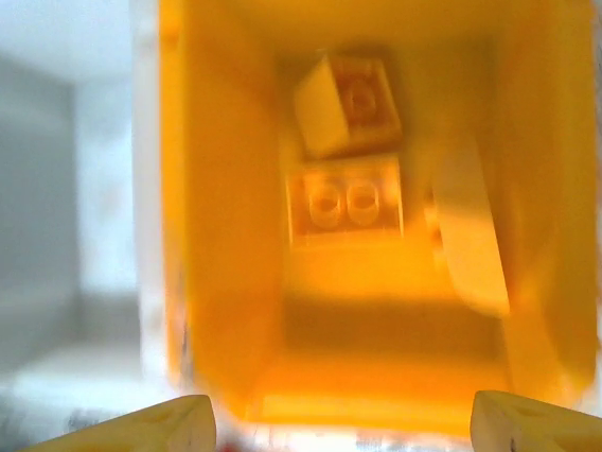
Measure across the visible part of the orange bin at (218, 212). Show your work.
Real size: about 12.3 cm
Edges: (162, 222), (597, 216)
Apparent size = sqrt((597 - 162)^2 + (222 - 216)^2) = 435 px
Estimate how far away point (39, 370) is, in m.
0.191
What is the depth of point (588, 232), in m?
0.105
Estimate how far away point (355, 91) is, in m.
0.170
